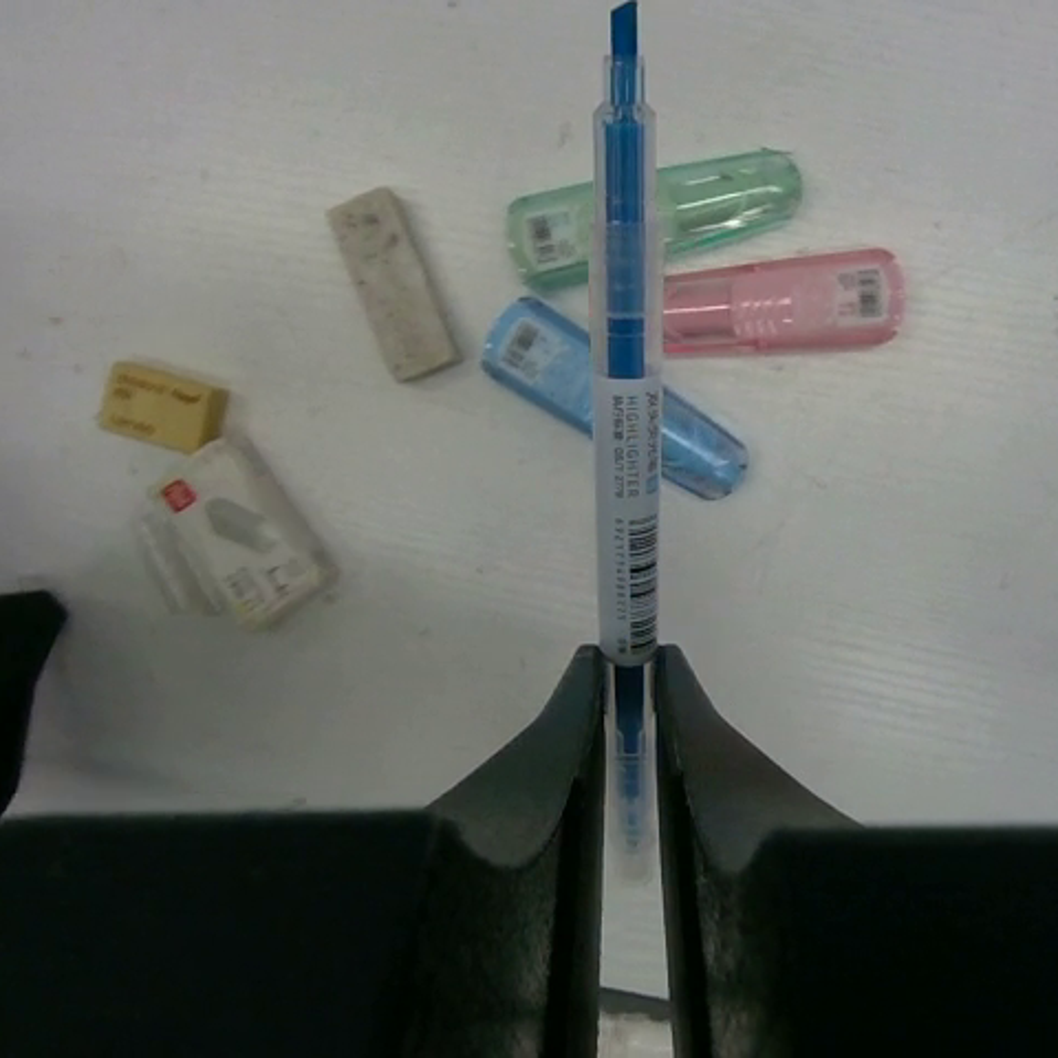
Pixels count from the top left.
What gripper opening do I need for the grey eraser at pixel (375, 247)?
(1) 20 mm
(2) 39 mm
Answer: 1
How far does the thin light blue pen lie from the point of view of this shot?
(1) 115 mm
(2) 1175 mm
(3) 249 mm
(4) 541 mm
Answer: 1
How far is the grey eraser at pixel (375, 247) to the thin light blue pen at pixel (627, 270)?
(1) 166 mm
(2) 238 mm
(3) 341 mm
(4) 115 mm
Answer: 1
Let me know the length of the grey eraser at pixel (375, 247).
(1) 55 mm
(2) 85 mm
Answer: 1
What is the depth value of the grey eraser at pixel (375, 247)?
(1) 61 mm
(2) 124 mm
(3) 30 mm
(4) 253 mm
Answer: 4
